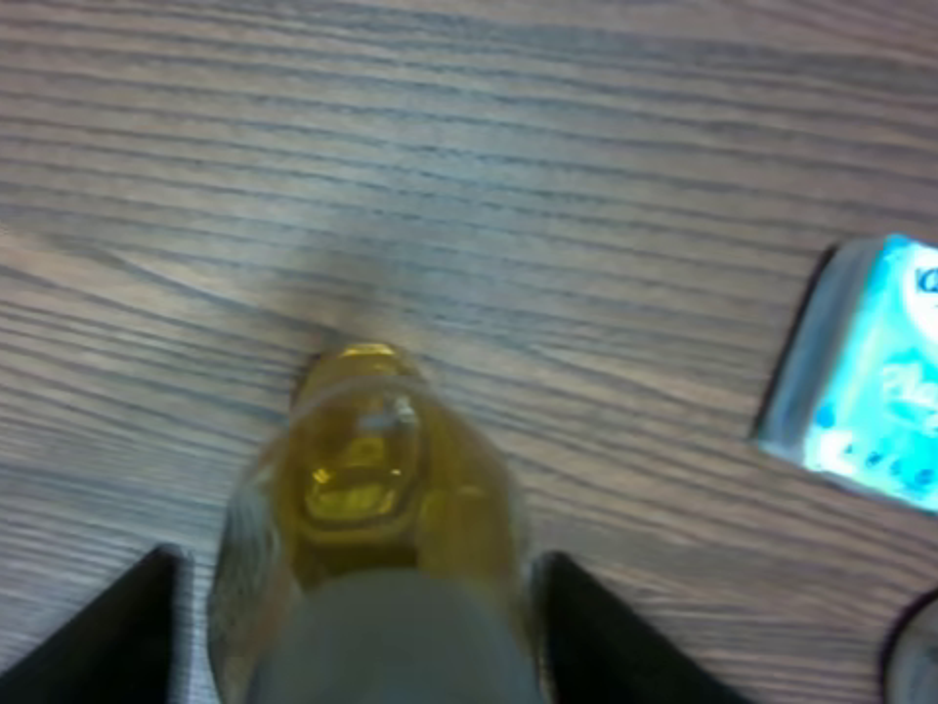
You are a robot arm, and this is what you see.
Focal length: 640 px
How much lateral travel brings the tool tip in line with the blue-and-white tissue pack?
15.4 centimetres right
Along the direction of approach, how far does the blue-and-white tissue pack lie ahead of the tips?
9.7 centimetres
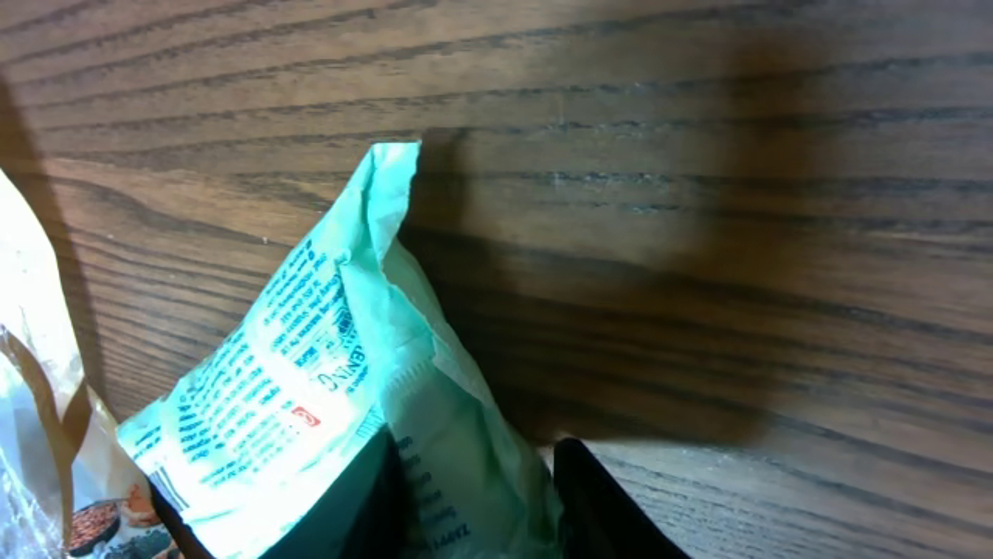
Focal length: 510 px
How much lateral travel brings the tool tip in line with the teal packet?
2.6 centimetres left
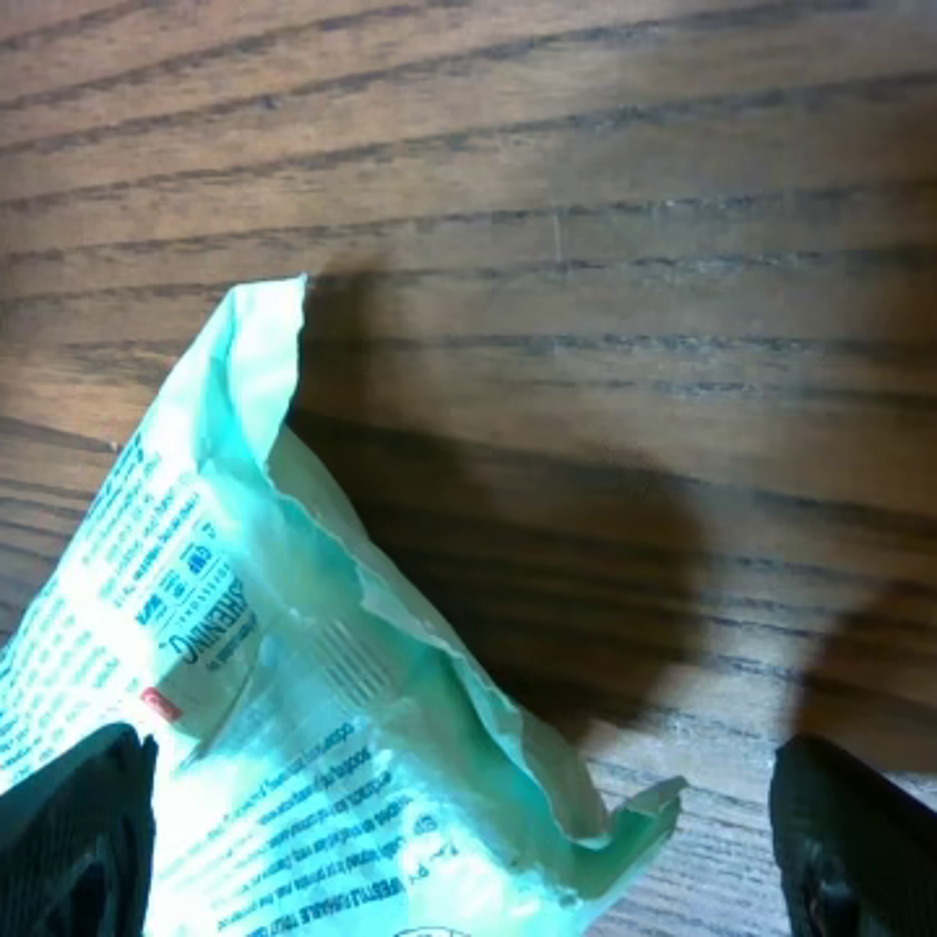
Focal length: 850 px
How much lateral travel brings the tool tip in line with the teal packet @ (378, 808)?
1.1 centimetres left
